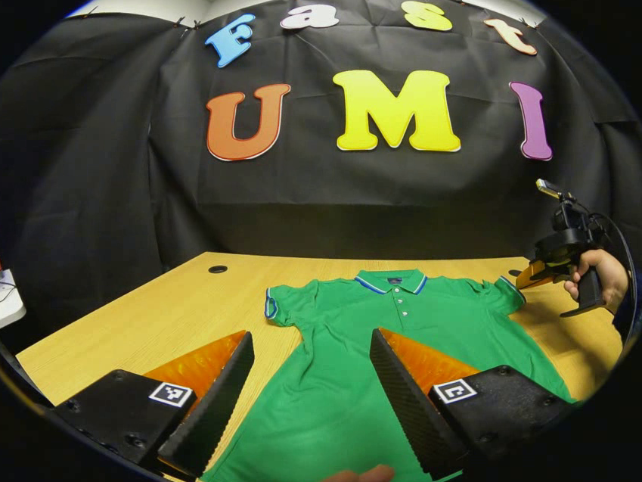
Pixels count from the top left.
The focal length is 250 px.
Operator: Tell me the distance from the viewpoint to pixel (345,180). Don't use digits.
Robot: Sixty-one centimetres
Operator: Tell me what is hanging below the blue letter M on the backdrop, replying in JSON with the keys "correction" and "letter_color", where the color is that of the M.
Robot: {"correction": "The letter M is not blue, it is yellow.", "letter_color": "yellow"}
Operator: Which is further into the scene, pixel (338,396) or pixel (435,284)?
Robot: Pixel (435,284)
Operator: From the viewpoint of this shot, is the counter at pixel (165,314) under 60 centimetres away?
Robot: Yep
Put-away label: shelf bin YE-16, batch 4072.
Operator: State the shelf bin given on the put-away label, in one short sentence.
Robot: The shelf bin is YE-16.
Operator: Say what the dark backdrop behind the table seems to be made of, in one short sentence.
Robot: It seems to be made of black fabric.
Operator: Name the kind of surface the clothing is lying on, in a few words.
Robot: A light wood-look tabletop
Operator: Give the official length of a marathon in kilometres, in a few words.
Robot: About 42.195 kilometres
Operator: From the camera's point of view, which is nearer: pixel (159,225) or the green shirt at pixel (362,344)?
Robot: The green shirt at pixel (362,344)
